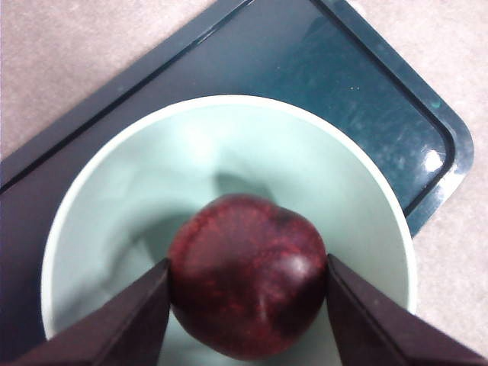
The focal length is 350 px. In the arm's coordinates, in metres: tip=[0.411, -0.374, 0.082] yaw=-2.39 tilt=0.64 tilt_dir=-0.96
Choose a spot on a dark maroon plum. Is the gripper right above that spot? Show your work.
Dark maroon plum: pixel (248, 298)
Where the gripper would land: (252, 266)
Error right in the picture ~ -0.003 m
Error up in the picture ~ -0.009 m
Picture right, in the arm's axes = (cos(yaw), sin(yaw)) = (cos(-2.39), sin(-2.39)) = (-0.731, -0.683)
Picture up, in the arm's axes = (-sin(yaw), cos(yaw)) = (0.683, -0.731)
Move = error right * picture right + error up * picture up = -0.003 * (-0.731, -0.683) + (-0.009) * (0.683, -0.731) = (-0.004, 0.009) m
New position = tip + move = (0.411, -0.374) + (-0.004, 0.009) = (0.407, -0.365) m
Distance to move = sqrt((-0.004)**2 + 0.009**2) = 0.010 m
Lined up (within 0.02 m)? 0.010 < 0.02, so yes
